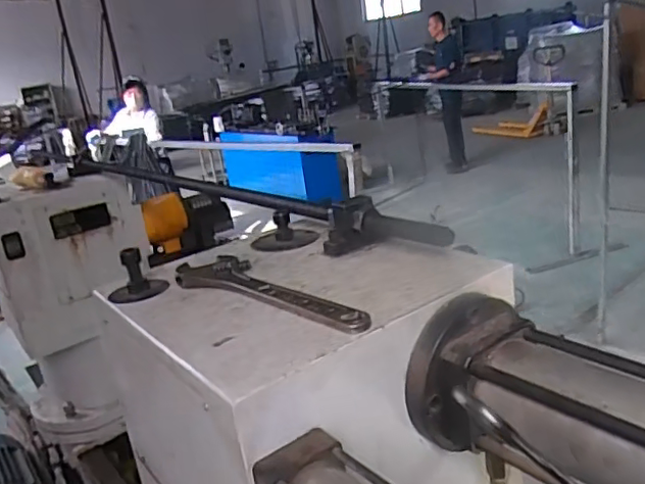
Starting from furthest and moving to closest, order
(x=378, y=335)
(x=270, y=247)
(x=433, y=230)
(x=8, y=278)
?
(x=8, y=278), (x=270, y=247), (x=433, y=230), (x=378, y=335)

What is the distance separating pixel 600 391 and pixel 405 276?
0.228 m

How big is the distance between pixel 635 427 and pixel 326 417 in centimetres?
23.8

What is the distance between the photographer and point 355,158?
2588 mm

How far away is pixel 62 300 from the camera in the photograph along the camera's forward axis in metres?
1.535

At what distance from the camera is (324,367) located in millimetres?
500

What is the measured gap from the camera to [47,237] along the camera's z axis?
148.0 centimetres

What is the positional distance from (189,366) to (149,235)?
119.2cm

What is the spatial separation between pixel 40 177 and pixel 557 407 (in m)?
1.468

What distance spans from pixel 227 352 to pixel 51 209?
113.3 centimetres

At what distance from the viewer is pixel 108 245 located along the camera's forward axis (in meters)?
1.583

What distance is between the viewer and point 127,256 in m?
0.696

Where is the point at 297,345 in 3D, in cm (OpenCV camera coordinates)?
(-2.2, 9.0, 51.8)

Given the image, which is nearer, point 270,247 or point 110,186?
point 270,247

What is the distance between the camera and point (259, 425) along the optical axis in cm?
47.2

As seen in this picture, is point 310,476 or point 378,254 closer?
point 310,476

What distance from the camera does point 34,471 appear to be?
1.705 m

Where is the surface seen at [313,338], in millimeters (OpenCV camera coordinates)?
(-8, 85, 526)

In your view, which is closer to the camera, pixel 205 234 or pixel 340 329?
pixel 340 329

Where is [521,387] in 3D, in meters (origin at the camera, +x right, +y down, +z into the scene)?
(0.167, 0.123, 0.504)

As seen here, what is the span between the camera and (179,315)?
0.637 m

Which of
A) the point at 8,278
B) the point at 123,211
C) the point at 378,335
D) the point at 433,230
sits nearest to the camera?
the point at 378,335

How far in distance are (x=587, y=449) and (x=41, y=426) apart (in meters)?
1.554
